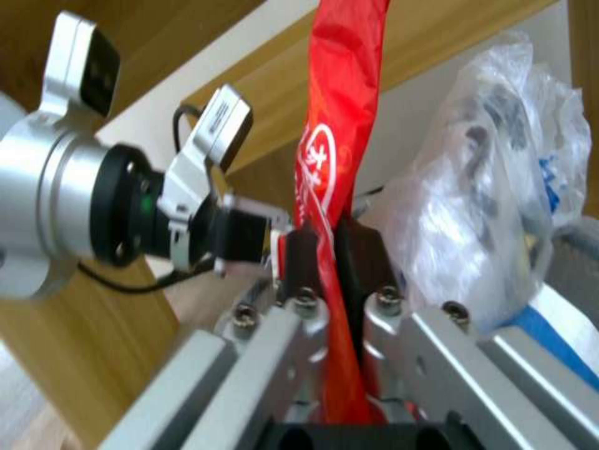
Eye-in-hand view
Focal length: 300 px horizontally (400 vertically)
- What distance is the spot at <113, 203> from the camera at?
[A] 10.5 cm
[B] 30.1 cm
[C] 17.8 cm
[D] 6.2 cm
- C
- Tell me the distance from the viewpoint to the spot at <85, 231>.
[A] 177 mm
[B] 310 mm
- A
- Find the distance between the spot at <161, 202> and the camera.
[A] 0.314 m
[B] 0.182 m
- B
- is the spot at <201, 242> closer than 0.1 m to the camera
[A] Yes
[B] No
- B
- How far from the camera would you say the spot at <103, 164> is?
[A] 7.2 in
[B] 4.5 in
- A
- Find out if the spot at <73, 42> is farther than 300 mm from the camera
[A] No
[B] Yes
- A
